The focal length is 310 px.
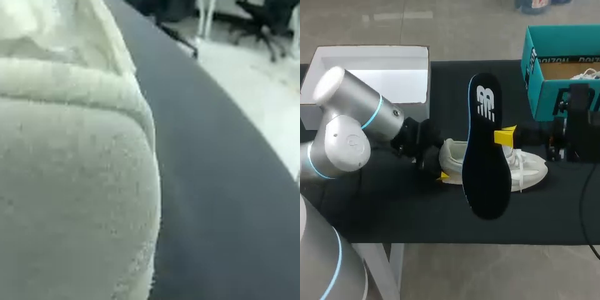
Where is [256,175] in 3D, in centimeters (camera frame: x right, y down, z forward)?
(8.3, 1.6, 23.0)

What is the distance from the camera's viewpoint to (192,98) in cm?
29.4

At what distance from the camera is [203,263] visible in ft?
0.528

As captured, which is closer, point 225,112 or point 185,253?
point 185,253

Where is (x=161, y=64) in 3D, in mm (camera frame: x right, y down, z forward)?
(18, -94, 343)

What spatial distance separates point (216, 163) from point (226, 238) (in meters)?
0.064

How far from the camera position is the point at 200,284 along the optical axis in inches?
5.97

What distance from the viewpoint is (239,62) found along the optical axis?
2.566 m

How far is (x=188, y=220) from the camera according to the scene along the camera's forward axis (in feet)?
0.595

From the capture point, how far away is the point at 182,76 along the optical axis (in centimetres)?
32.9

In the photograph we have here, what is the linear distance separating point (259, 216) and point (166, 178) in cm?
6.9

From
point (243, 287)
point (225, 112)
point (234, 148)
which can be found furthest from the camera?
point (225, 112)

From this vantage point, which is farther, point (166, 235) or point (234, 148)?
point (234, 148)

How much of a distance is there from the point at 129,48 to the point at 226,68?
85.58 inches

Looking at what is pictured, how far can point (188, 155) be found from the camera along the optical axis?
0.227m

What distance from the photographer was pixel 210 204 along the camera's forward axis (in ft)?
0.641

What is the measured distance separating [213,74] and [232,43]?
992mm

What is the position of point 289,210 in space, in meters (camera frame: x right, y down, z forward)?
(0.105, 0.038, 0.211)

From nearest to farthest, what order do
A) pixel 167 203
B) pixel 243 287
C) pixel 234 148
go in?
1. pixel 243 287
2. pixel 167 203
3. pixel 234 148

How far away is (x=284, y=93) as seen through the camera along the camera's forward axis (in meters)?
2.337

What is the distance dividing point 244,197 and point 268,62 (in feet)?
9.702

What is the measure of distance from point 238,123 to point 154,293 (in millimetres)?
185

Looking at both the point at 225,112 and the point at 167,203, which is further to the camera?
the point at 225,112
